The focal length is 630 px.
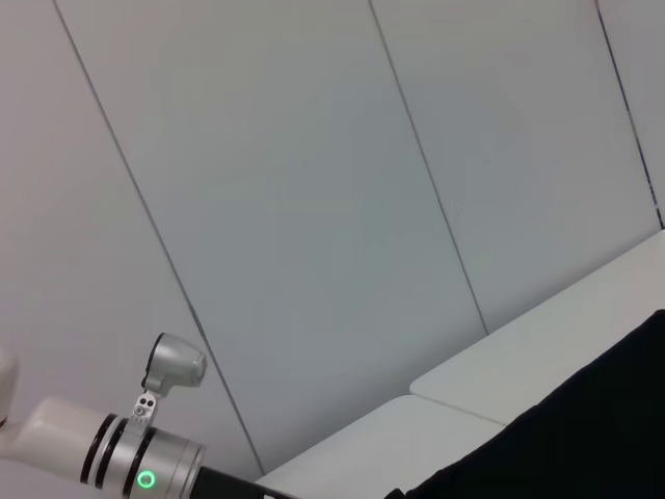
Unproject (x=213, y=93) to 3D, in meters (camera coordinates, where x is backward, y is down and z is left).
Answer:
(-0.786, -0.197, 0.156)

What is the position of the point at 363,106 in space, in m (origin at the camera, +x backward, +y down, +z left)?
(-0.861, -0.198, -0.033)

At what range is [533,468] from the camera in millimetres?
567

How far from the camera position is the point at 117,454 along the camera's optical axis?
45.2 cm

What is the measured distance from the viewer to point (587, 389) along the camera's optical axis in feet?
2.17

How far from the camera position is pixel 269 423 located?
84.3 cm

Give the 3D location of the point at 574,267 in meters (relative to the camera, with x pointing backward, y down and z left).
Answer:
(-1.010, 0.026, -0.375)

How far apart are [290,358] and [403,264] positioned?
0.21 metres

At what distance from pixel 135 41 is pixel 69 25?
0.07 m

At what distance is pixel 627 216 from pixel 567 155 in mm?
158

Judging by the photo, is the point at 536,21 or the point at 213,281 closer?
the point at 213,281

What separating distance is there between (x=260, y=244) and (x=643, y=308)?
49.7 cm

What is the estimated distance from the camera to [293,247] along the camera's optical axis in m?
0.84

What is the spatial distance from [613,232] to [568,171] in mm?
136

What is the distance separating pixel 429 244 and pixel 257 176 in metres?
0.27

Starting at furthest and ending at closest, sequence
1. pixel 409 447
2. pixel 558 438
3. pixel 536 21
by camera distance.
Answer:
1. pixel 536 21
2. pixel 409 447
3. pixel 558 438

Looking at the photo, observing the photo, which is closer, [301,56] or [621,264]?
[301,56]

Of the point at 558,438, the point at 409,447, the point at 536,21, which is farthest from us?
the point at 536,21

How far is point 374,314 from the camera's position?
35.00 inches

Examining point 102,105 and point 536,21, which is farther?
point 536,21

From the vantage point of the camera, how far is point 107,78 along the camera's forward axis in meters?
0.74

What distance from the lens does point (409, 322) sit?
0.91 meters

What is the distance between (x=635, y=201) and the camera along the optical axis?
104.5cm
